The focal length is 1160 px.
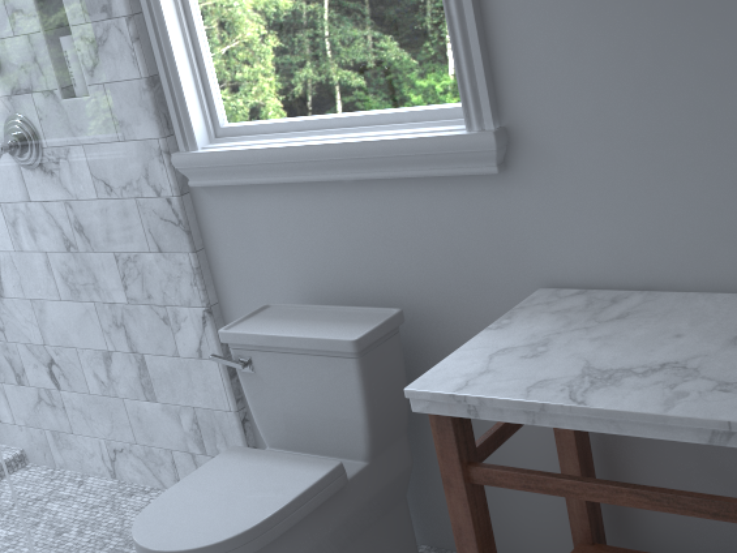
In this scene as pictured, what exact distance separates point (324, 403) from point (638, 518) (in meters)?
0.78

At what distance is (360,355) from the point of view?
2.64 m

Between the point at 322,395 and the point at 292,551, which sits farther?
the point at 322,395

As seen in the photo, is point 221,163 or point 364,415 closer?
point 364,415

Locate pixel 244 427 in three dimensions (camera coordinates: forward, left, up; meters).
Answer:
(3.35, 0.36, -0.44)

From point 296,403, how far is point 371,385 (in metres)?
0.23

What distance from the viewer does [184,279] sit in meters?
5.72

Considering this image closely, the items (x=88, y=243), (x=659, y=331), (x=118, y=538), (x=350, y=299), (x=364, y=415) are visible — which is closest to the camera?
(x=659, y=331)

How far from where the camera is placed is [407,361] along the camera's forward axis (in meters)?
2.91

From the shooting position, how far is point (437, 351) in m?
2.83

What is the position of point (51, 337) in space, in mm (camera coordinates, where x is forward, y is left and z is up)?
(5514, 1504, -289)

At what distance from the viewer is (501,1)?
239 centimetres

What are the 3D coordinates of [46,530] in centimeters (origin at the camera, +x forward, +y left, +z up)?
(509, 142, -112)

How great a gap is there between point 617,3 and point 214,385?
152 inches

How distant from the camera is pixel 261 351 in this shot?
2.82m

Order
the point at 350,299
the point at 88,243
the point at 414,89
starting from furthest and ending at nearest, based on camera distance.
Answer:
1. the point at 414,89
2. the point at 88,243
3. the point at 350,299

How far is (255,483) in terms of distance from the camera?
263 centimetres

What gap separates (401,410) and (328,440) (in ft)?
0.63

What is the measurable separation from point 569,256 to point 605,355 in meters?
0.43

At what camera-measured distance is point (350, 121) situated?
2.80m

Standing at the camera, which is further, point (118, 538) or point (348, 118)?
point (118, 538)

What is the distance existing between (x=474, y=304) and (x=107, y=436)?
329cm

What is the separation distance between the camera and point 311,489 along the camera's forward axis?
256 cm
